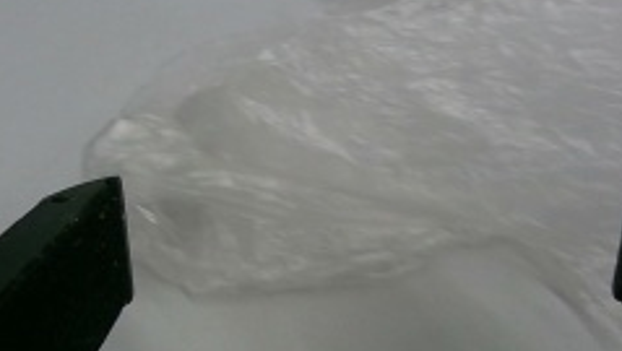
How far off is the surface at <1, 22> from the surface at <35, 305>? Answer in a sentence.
In the real scene, the surface at <35, 305> and the surface at <1, 22> are separated by 17.3cm, point to point.
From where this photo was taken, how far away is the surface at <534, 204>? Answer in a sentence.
The image puts the surface at <534, 204> at a depth of 15.5cm.
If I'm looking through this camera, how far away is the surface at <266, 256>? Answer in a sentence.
The surface at <266, 256> sits 15.2cm from the camera.
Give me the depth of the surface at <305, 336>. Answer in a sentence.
The surface at <305, 336> lies at roughly 14.1cm from the camera.
